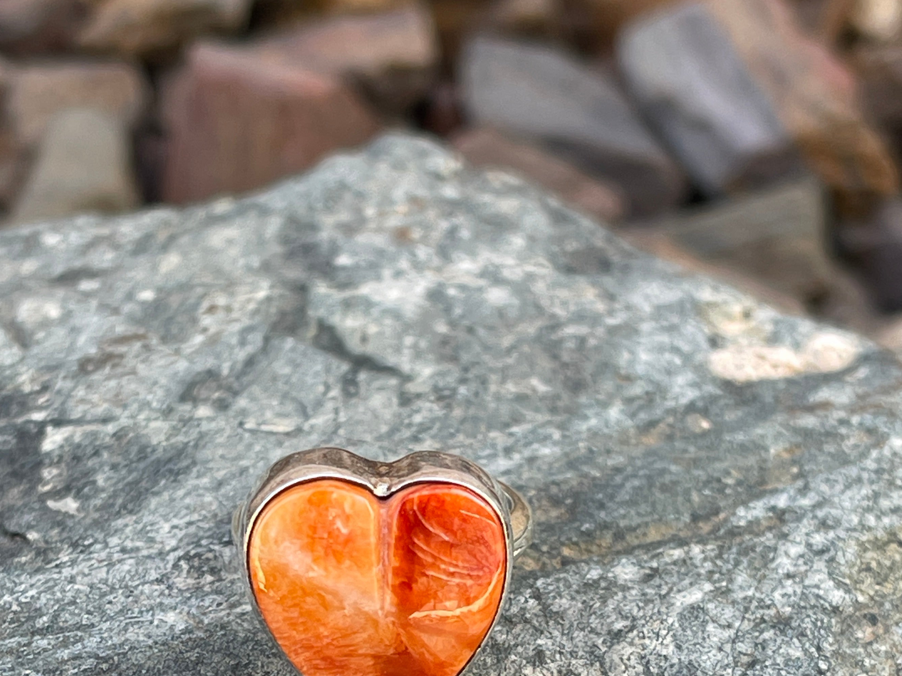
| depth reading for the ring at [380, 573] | 5.1 inches |
